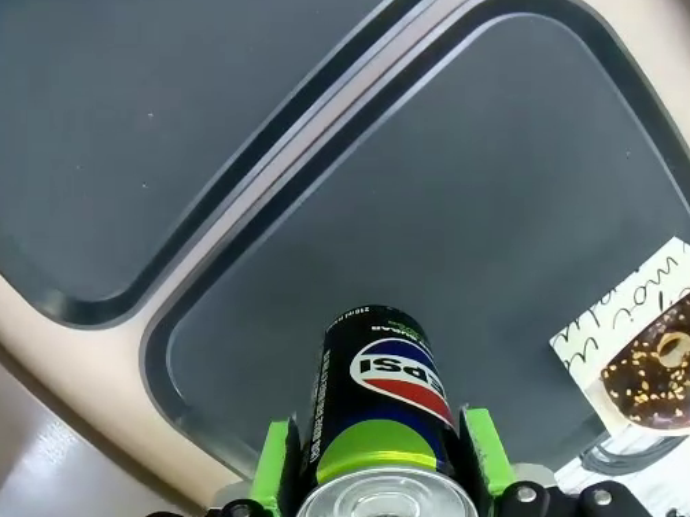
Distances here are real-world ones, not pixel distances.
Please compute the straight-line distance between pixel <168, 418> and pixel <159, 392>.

1.8 centimeters

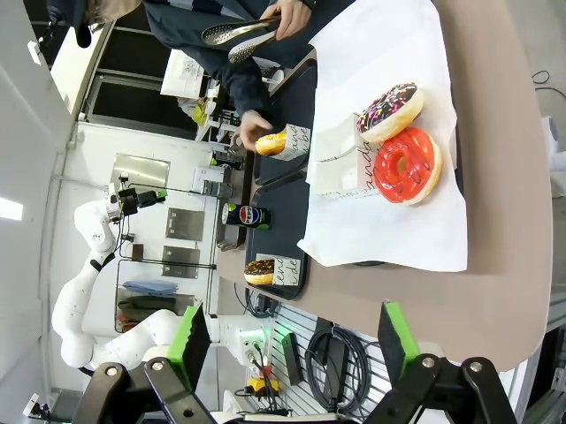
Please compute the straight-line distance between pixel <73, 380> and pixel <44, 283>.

123.7 centimeters

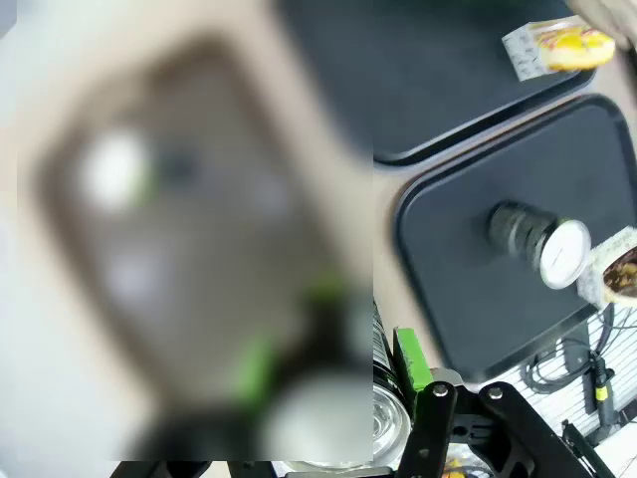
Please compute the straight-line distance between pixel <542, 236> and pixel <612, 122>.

24.2 centimeters

